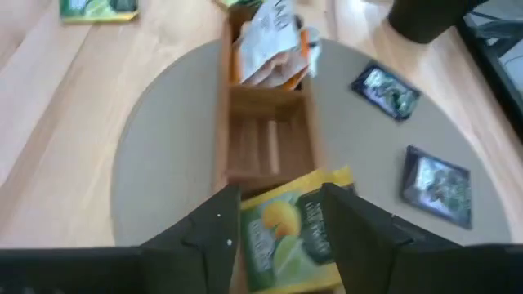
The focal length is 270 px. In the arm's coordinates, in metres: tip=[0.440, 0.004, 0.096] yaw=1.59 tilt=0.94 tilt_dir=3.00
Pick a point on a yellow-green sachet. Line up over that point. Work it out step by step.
Yellow-green sachet: pixel (285, 237)
Where the gripper would land: (247, 240)
Gap right in the image ≈ 0.021 m
Gap up in the image ≈ 0.000 m
Image right, in the arm's axes = (cos(yaw), sin(yaw)) = (cos(1.59), sin(1.59)) = (-0.019, 1.000)
Image up, in the arm's axes = (-sin(yaw), cos(yaw)) = (-1.000, -0.019)
Move = gap right × image right + gap up × image up = 0.021 × (-0.019, 1.000) + 0.000 × (-1.000, -0.019) = (0.000, 0.021) m
Goal = tip + move = (0.440, 0.004) + (0.000, 0.021) = (0.440, 0.025) m
Distance to move = √(0.000² + 0.021²) = 0.021 m
Lined up already (within 0.02 m)? 0.021 ≥ 0.02, so no
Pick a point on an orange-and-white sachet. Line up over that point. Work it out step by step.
Orange-and-white sachet: pixel (270, 49)
Where the gripper would land: (247, 240)
Gap right in the image ≈ 0.003 m
Gap up in the image ≈ 0.128 m
Image right, in the arm's axes = (cos(yaw), sin(yaw)) = (cos(1.59), sin(1.59)) = (-0.019, 1.000)
Image up, in the arm's axes = (-sin(yaw), cos(yaw)) = (-1.000, -0.019)
Move = gap right × image right + gap up × image up = 0.003 × (-0.019, 1.000) + 0.128 × (-1.000, -0.019) = (-0.128, 0.001) m
Goal = tip + move = (0.440, 0.004) + (-0.128, 0.001) = (0.312, 0.005) m
Distance to move = √((-0.128)² + 0.001²) = 0.128 m
Lined up already (within 0.02 m)? 0.128 ≥ 0.02, so no
